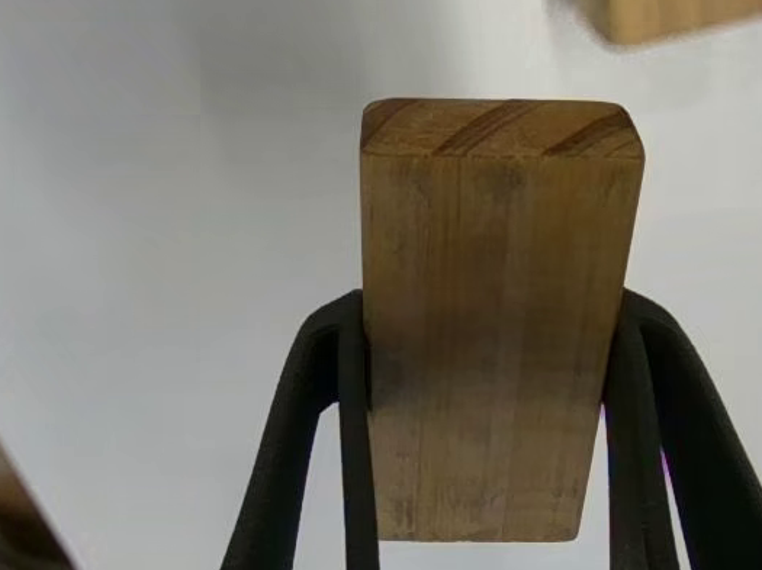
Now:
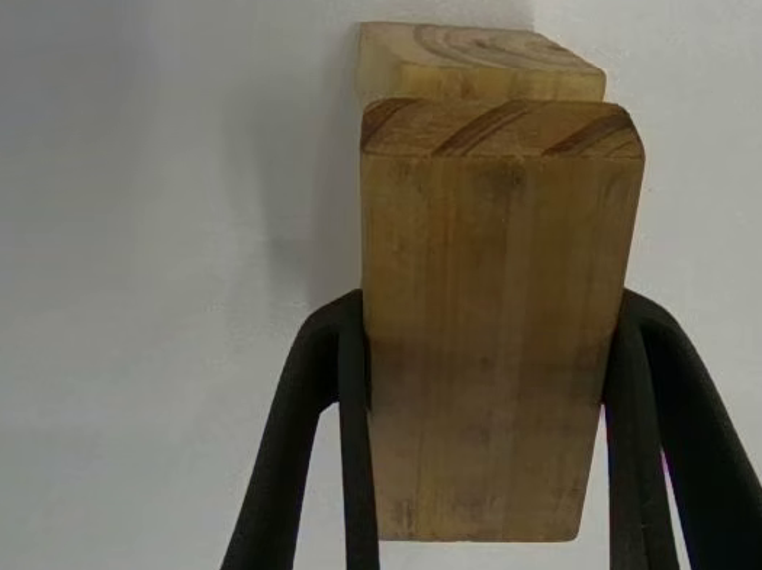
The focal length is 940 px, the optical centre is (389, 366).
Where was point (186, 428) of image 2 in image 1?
hidden
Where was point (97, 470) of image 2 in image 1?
hidden
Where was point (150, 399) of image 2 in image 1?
hidden
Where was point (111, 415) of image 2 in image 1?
hidden
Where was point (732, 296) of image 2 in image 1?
out of view
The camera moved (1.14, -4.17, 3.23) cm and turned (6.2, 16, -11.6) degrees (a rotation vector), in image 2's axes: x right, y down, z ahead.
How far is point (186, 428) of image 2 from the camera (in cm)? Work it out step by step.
Same point in image 1: hidden, so can't triangulate
Depth by eye ≈ 20.6 cm
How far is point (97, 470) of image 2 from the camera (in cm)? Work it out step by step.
Same point in image 1: hidden, so can't triangulate
Depth by eye ≈ 20.6 cm
